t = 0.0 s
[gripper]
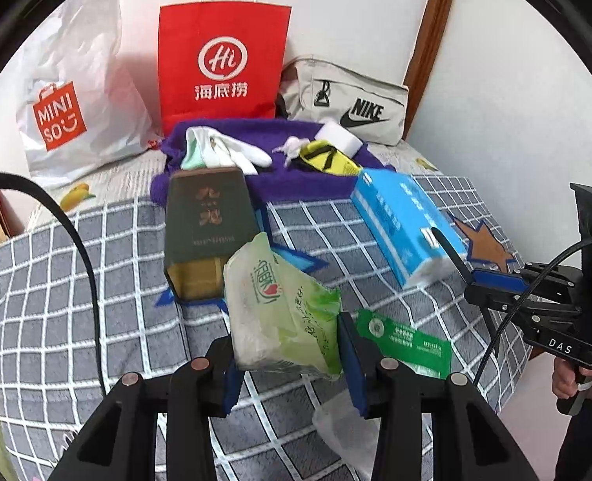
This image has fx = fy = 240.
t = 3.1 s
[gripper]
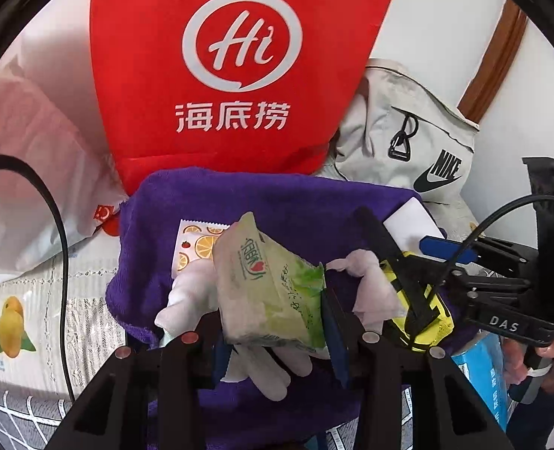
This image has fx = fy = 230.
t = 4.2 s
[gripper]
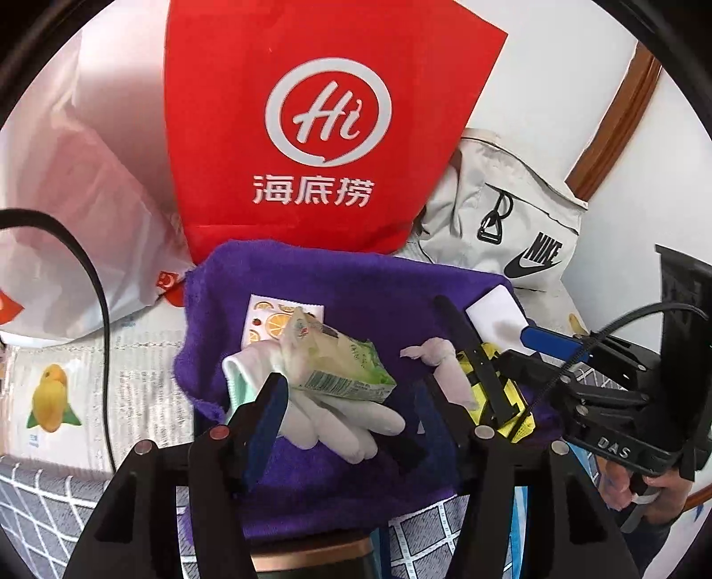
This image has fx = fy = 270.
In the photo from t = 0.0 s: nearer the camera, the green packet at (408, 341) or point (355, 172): the green packet at (408, 341)
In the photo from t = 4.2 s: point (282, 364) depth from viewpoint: 149 millimeters
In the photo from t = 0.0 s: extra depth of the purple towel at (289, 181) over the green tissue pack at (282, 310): 193 millimeters
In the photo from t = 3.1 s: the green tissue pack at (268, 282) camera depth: 82 millimeters
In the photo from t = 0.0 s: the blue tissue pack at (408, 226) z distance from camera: 237 millimeters
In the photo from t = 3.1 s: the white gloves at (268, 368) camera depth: 117 millimeters
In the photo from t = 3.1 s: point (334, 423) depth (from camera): 100 millimeters
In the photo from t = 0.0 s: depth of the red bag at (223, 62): 320 millimeters
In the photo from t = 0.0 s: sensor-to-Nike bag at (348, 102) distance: 446 millimeters
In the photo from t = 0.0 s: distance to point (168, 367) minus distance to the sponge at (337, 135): -251 millimeters
